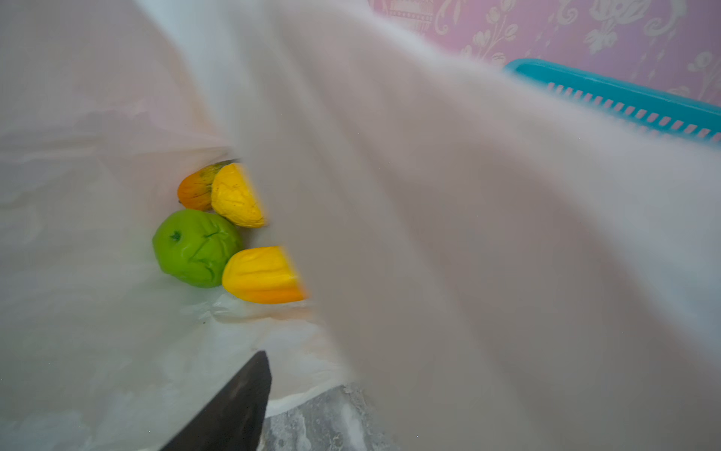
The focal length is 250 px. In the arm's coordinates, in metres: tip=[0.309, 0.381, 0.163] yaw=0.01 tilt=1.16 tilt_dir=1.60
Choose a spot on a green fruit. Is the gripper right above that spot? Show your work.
Green fruit: at (196, 240)
Spot straight below the gripper: (370, 411)
Error right in the picture ≈ -0.162 m
Error up in the picture ≈ 0.118 m
Picture right, in the arm's axes = (cos(yaw), sin(yaw)) = (cos(0.01), sin(0.01)) = (1.000, 0.010)
Picture up, in the arm's axes = (-sin(yaw), cos(yaw)) = (-0.010, 1.000)
Move = error right * picture right + error up * picture up = -0.162 * (1.000, 0.010) + 0.118 * (-0.010, 1.000) = (-0.163, 0.116) m
New position = tip + move = (0.309, 0.381) + (-0.163, 0.116) = (0.146, 0.497) m
Length of the move = sqrt((-0.163)^2 + 0.116^2) = 0.200 m
Lined up (within 0.02 m)? 0.200 >= 0.02, so no
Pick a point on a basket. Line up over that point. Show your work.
Basket: at (657, 113)
Spot straight below the gripper: (370, 411)
Error right in the picture ≈ 0.321 m
Error up in the picture ≈ 0.244 m
Picture right, in the arm's axes = (cos(yaw), sin(yaw)) = (cos(0.01), sin(0.01)) = (1.000, 0.010)
Picture up, in the arm's axes = (-sin(yaw), cos(yaw)) = (-0.010, 1.000)
Move = error right * picture right + error up * picture up = 0.321 * (1.000, 0.010) + 0.244 * (-0.010, 1.000) = (0.319, 0.247) m
New position = tip + move = (0.309, 0.381) + (0.319, 0.247) = (0.628, 0.628) m
Length of the move = sqrt(0.319^2 + 0.247^2) = 0.403 m
Lined up to begin with (within 0.02 m)? 0.403 >= 0.02, so no
